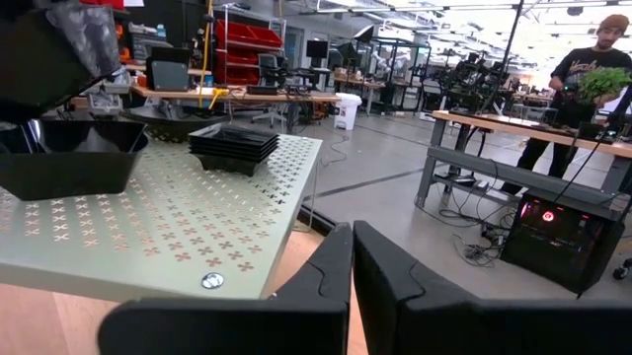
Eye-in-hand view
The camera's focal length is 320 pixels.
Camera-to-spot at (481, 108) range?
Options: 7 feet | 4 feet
7 feet
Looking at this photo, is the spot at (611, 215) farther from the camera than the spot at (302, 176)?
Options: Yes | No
Yes
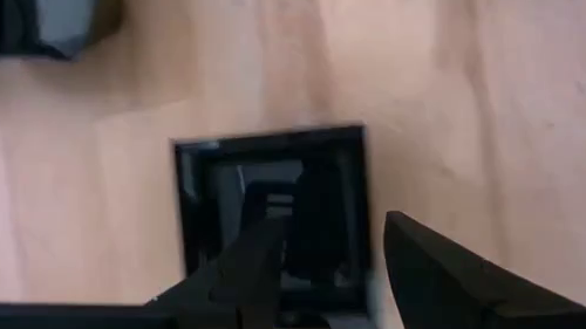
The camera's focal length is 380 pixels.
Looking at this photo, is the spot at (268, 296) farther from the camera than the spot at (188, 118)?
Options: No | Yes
No
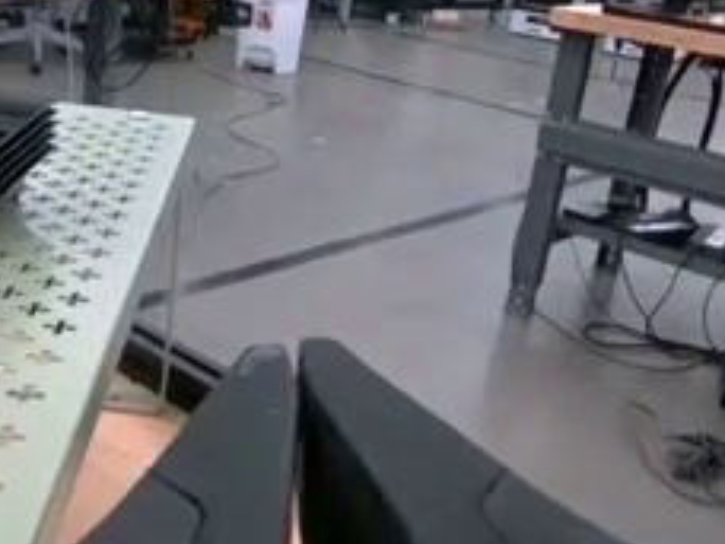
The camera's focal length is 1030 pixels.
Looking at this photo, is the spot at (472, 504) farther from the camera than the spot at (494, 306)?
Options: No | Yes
No
